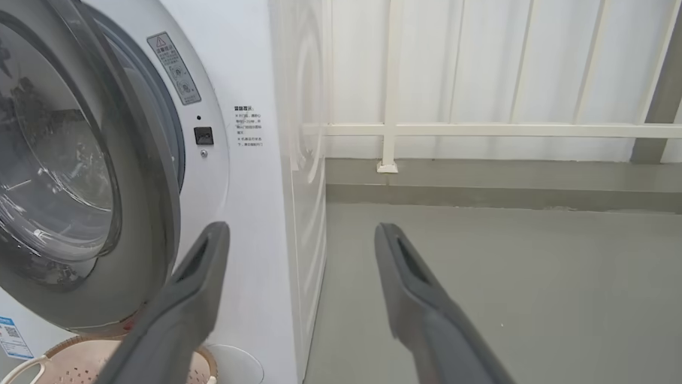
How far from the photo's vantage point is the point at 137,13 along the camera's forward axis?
36.2cm

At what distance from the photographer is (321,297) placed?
82.2cm

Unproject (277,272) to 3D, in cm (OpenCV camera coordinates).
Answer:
(-8.3, 10.3, 46.5)

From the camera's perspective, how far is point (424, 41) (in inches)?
50.18

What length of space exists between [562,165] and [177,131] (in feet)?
4.493

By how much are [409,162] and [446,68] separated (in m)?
0.349

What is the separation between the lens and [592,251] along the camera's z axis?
1.026 m

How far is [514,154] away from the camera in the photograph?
143.0cm

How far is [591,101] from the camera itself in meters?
1.329

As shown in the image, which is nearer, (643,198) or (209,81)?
(209,81)

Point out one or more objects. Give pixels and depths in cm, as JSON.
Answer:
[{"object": "white railing", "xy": [531, 128], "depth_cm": 128.1}, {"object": "white washing machine", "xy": [277, 53], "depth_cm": 37.3}]

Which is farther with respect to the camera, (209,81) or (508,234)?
(508,234)

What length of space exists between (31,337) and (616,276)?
4.036 ft

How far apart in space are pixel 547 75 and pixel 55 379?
4.968 feet

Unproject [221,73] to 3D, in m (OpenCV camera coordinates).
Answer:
(-0.123, -0.121, 0.367)

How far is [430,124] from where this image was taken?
4.258ft

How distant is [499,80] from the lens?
1.303 m

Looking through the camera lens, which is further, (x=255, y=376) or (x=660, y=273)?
(x=660, y=273)
